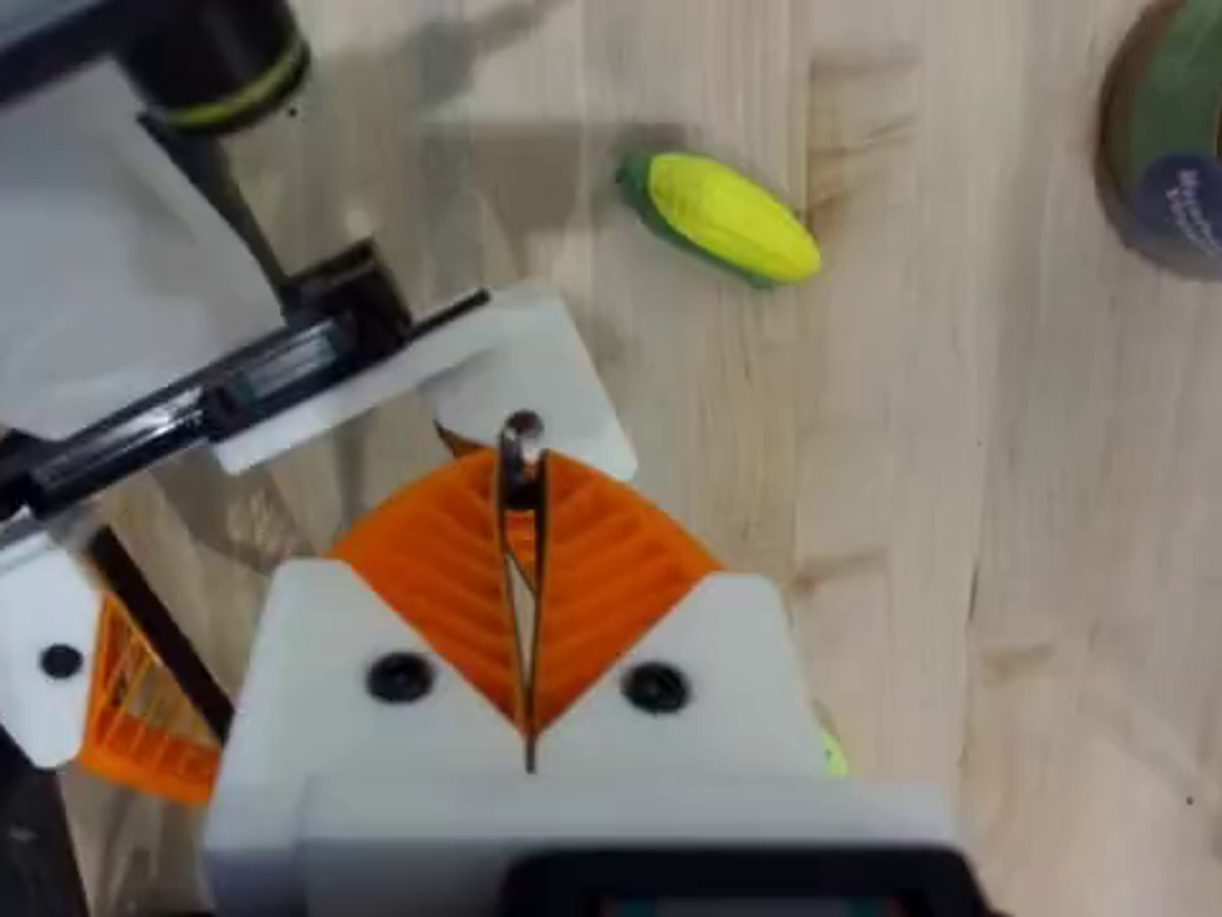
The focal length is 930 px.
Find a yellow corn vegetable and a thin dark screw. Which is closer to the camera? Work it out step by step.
Yellow corn vegetable: at (724, 217), depth ≈ 36.2 cm
Thin dark screw: at (515, 457), depth ≈ 19.0 cm
Depths: 19.0 < 36.2
Answer: thin dark screw
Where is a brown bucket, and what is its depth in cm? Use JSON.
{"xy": [1207, 128], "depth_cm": 32.9}
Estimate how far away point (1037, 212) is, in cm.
40.3
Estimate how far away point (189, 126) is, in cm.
10.1
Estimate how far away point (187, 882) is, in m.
0.469
